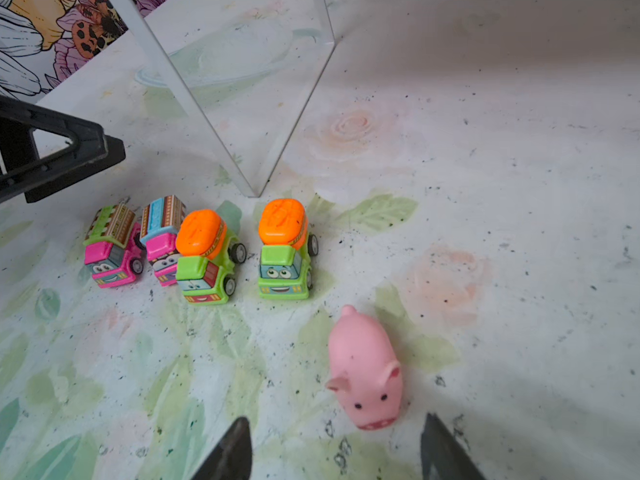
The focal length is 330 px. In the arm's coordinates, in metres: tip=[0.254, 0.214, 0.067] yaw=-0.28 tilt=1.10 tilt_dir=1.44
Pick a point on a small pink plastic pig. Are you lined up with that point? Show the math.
Small pink plastic pig: pixel (365, 383)
Where the gripper would land, going straight down: (371, 453)
Offset right in the picture ≈ 0.003 m
Offset up in the picture ≈ 0.022 m
Picture right, in the arm's axes = (cos(yaw), sin(yaw)) = (cos(-0.28), sin(-0.28)) = (0.961, -0.276)
Picture up, in the arm's axes = (-sin(yaw), cos(yaw)) = (0.276, 0.961)
Move = offset right × picture right + offset up × picture up = 0.003 × (0.961, -0.276) + 0.022 × (0.276, 0.961) = (0.009, 0.020) m
Target = tip + move = (0.254, 0.214) + (0.009, 0.020) = (0.263, 0.234) m
Length of the move = √(0.009² + 0.020²) = 0.022 m
Lined up (within 0.02 m)? 0.022 ≥ 0.02, so no
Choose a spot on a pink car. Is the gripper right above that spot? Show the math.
Pink car: pixel (112, 247)
Where the gripper would land, going straight down: (371, 453)
Offset right in the picture ≈ -0.167 m
Offset up in the picture ≈ 0.117 m
Picture right, in the arm's axes = (cos(yaw), sin(yaw)) = (cos(-0.28), sin(-0.28)) = (0.961, -0.276)
Picture up, in the arm's axes = (-sin(yaw), cos(yaw)) = (0.276, 0.961)
Move = offset right × picture right + offset up × picture up = -0.167 × (0.961, -0.276) + 0.117 × (0.276, 0.961) = (-0.128, 0.159) m
Target = tip + move = (0.254, 0.214) + (-0.128, 0.159) = (0.126, 0.373) m
Length of the move = √((-0.128)² + 0.159²) = 0.204 m
Lined up (within 0.02 m)? 0.204 ≥ 0.02, so no
